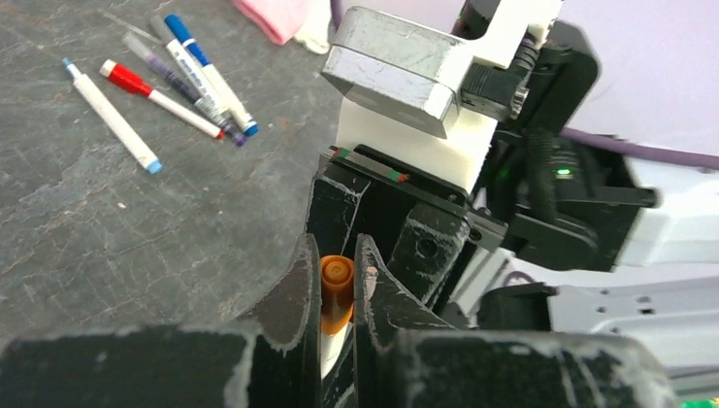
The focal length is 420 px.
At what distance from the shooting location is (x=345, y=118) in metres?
0.170

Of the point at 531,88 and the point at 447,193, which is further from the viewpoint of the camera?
the point at 531,88

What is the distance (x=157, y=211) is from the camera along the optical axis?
1.053 feet

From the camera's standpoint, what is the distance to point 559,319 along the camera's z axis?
351 millimetres

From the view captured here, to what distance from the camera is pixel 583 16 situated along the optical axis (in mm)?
543

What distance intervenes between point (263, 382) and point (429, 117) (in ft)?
0.346

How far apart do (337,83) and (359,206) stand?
1.91 inches

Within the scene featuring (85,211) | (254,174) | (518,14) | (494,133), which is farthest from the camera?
(254,174)

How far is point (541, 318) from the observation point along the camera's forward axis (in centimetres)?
35.9

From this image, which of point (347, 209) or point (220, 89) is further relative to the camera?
point (220, 89)

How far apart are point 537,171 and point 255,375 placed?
21.8 cm

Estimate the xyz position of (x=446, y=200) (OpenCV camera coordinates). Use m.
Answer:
(0.034, -0.001, 0.166)

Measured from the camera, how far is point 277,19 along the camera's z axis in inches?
20.44

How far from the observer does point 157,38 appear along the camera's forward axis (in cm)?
39.6

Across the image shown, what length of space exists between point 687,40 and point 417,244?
0.546 metres

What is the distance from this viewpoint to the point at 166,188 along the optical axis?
0.335 metres

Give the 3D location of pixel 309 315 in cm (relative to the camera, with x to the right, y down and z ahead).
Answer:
(-1.0, 2.1, 8.1)

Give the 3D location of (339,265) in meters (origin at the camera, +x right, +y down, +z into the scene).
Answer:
(-0.006, 0.016, 0.112)

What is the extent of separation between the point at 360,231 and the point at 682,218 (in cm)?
17.9

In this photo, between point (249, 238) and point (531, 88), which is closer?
point (531, 88)

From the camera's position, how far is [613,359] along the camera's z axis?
33 millimetres

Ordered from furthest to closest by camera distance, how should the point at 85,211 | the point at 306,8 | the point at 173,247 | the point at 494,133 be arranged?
the point at 306,8, the point at 173,247, the point at 85,211, the point at 494,133

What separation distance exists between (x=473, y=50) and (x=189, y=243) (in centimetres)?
27.5
